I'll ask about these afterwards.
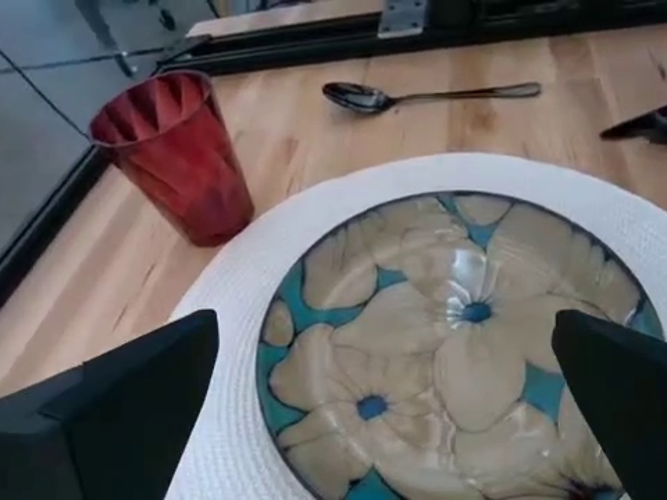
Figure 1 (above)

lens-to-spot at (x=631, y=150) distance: 337 mm
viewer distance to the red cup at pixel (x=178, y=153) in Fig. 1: 312 mm
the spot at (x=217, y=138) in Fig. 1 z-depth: 328 mm
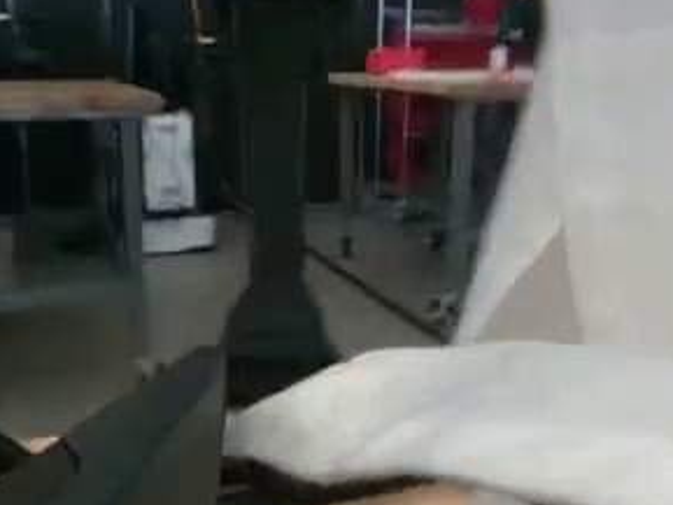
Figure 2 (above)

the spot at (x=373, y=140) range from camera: 4165 mm
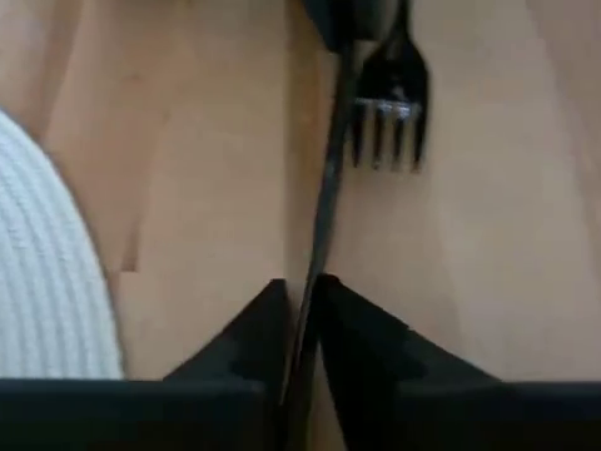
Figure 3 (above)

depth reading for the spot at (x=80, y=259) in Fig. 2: 2823 mm
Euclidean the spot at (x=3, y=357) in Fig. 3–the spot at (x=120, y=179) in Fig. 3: 48 mm
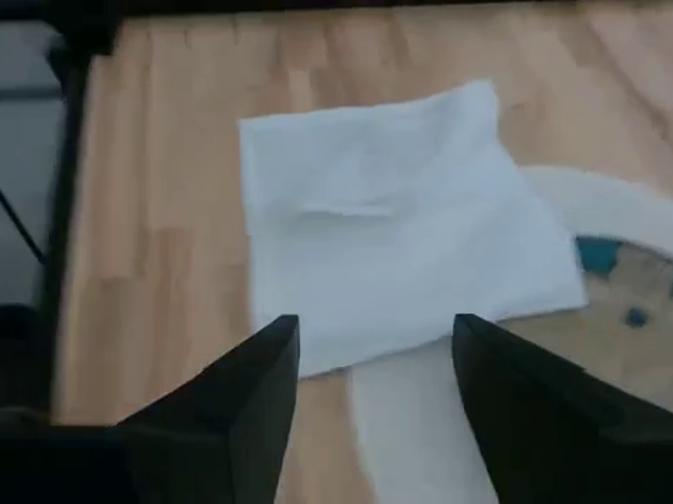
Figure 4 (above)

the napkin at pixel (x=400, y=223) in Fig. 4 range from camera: 365 mm
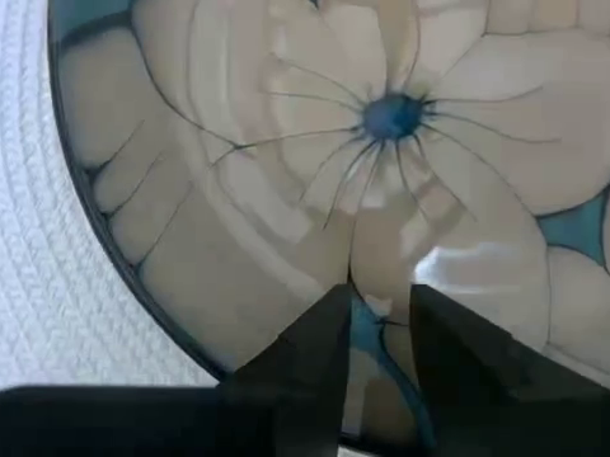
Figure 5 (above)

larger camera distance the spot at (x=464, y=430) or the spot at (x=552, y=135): the spot at (x=552, y=135)
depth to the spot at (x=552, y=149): 105 mm
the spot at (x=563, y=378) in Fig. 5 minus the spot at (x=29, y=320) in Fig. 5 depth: -72 mm
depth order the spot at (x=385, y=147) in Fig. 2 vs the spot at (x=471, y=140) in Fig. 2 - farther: the spot at (x=385, y=147) in Fig. 2
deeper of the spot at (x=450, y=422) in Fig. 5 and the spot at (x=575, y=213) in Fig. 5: the spot at (x=575, y=213) in Fig. 5
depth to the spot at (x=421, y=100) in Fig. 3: 97 mm
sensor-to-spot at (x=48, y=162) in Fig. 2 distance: 3209 mm
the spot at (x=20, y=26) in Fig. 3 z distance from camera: 118 mm
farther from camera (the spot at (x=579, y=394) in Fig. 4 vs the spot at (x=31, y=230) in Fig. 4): the spot at (x=31, y=230) in Fig. 4
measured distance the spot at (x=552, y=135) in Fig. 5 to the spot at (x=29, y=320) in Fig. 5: 158 mm
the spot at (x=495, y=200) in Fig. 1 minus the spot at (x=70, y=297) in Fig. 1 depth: -77 mm
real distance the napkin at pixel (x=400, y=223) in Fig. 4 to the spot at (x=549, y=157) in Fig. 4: 166 mm
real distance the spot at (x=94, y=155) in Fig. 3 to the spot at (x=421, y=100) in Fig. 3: 82 mm
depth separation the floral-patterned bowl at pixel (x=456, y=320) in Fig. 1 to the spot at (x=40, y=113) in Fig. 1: 2438 mm
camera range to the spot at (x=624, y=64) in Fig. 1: 408 mm
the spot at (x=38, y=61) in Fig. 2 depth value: 3608 mm
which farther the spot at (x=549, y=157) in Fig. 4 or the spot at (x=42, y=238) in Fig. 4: the spot at (x=549, y=157) in Fig. 4
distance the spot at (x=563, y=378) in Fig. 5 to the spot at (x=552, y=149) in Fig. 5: 71 mm
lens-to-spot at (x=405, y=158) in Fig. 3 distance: 96 mm
